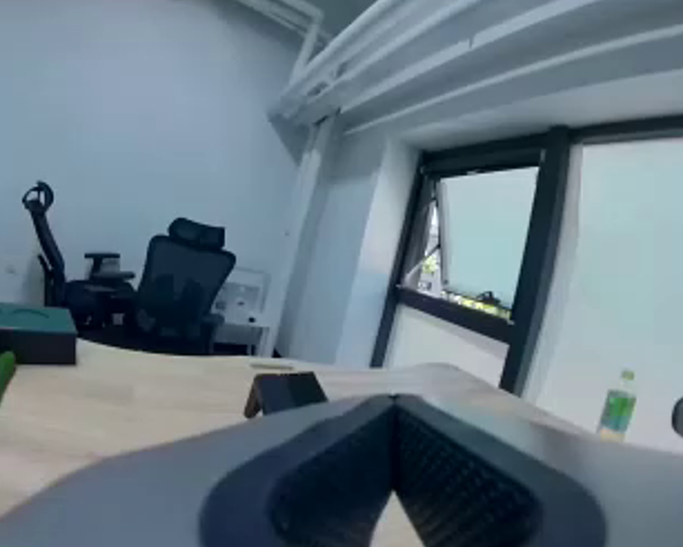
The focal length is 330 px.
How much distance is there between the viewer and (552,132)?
114.5cm

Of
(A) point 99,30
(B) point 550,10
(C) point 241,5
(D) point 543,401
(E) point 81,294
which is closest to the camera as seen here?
(B) point 550,10

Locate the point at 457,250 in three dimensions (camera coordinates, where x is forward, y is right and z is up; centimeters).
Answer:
(193.4, 69.2, 13.4)

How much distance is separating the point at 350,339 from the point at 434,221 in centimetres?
87.2

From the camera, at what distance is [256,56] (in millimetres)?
2345

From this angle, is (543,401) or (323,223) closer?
(543,401)

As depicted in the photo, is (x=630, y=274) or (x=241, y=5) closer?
(x=630, y=274)

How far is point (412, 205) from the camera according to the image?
1.924 m

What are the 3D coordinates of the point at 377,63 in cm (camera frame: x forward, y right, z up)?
(140.0, 14.9, 99.3)

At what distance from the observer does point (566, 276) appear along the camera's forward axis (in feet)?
3.732

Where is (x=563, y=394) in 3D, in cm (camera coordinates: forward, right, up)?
(109.3, 82.6, -48.6)

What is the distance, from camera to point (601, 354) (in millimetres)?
989

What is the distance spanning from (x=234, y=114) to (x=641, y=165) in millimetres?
2565

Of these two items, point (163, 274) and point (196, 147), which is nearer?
point (163, 274)

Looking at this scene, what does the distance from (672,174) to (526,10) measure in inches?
30.09

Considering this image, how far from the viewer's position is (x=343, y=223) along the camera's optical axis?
2111mm

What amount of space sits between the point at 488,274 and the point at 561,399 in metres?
0.805

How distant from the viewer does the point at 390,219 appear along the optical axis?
1.896 m

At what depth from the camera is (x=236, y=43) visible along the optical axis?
225.7cm

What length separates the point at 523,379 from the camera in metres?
1.187

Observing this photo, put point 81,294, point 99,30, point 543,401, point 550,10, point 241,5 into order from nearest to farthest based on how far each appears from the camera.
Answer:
point 550,10 → point 543,401 → point 81,294 → point 99,30 → point 241,5

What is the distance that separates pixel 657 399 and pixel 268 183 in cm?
266.0

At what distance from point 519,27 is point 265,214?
7.055 ft
